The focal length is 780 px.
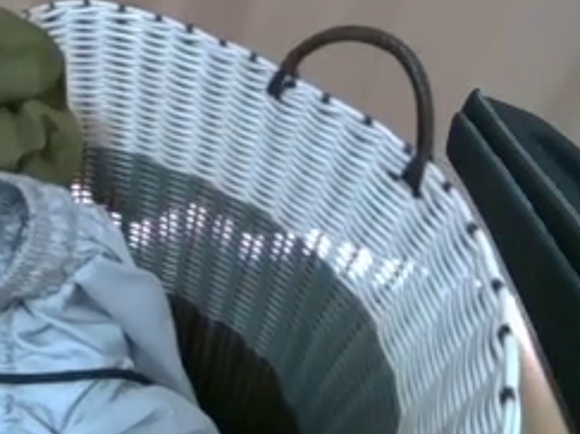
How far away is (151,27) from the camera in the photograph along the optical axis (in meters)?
0.640

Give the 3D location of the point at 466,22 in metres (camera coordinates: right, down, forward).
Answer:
(0.199, -0.225, 0.941)

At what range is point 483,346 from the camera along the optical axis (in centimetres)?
48.7

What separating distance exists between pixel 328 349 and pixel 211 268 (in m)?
0.137

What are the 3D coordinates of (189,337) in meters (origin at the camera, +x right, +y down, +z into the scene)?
(-0.102, 0.121, 0.785)

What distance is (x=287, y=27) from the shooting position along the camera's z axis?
987 millimetres

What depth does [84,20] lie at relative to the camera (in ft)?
2.097

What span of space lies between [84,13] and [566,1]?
1.795ft

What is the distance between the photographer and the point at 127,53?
25.70 inches

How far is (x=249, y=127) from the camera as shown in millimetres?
637

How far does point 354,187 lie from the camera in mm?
592

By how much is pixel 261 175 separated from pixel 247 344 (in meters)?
0.181

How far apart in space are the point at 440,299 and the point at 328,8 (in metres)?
0.529

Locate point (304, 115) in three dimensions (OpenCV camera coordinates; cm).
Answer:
(0.9, -7.7, 59.9)

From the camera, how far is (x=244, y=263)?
70.5cm

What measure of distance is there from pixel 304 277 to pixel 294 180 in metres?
0.086

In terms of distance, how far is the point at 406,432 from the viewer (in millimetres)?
548
